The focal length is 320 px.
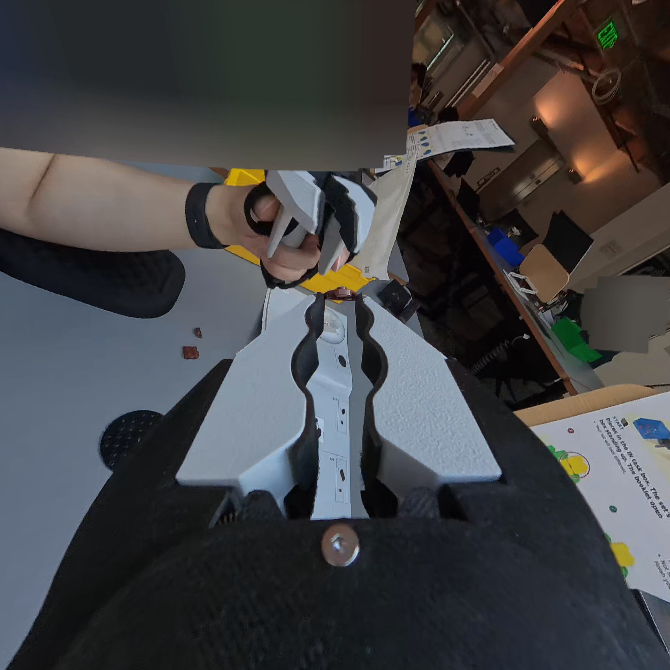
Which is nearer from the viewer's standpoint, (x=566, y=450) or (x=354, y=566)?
(x=354, y=566)

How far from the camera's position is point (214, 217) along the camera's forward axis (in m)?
0.300

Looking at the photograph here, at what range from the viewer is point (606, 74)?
4327 mm

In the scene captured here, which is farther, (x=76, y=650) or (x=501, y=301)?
(x=501, y=301)

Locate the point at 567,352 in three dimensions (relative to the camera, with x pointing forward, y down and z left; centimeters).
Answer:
(179.9, 9.8, -135.4)

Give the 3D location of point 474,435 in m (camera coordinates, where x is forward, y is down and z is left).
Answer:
(0.072, 0.023, -0.032)

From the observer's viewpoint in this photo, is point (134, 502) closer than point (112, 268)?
Yes

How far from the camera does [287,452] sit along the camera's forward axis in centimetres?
7.0

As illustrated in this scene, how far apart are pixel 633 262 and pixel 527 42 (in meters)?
3.164

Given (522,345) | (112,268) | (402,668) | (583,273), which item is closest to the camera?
(402,668)

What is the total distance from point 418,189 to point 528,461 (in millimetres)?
4553

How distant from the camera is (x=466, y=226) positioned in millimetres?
2384

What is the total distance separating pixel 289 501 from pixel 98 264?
0.352m

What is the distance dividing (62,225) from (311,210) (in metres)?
0.308

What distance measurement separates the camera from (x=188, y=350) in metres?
0.402

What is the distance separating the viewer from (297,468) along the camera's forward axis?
0.073m

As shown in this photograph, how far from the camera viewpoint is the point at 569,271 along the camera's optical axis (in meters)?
1.761

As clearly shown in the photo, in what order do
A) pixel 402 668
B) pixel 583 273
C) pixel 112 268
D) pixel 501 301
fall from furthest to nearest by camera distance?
pixel 583 273
pixel 501 301
pixel 112 268
pixel 402 668

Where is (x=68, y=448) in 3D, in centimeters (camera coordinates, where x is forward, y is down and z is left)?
(28.9, 9.8, 23.2)

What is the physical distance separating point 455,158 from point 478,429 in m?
4.621

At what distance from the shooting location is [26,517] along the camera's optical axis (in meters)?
0.254

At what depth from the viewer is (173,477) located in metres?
0.066

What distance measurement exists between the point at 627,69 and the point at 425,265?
4338 millimetres
